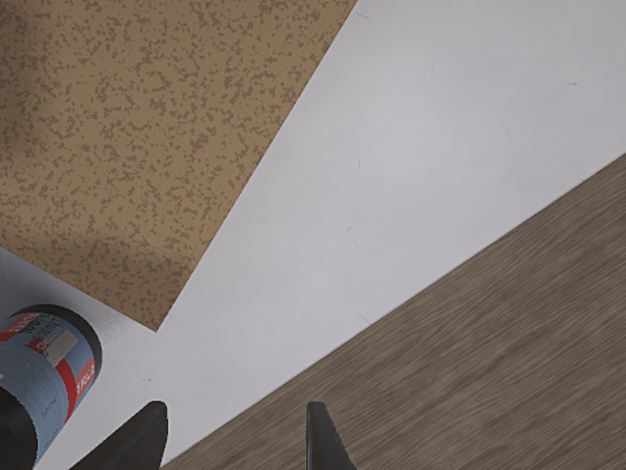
The box at x=98, y=125 sits 10.3 in from the camera.
Between the surface at x=489, y=5 and the surface at x=176, y=163, the more distant from the lens is the surface at x=489, y=5.
Of the surface at x=552, y=25 and the surface at x=428, y=324, the shallower in depth is the surface at x=552, y=25.
Depth comparison of the surface at x=189, y=272 and the surface at x=307, y=397: the farther is the surface at x=307, y=397.
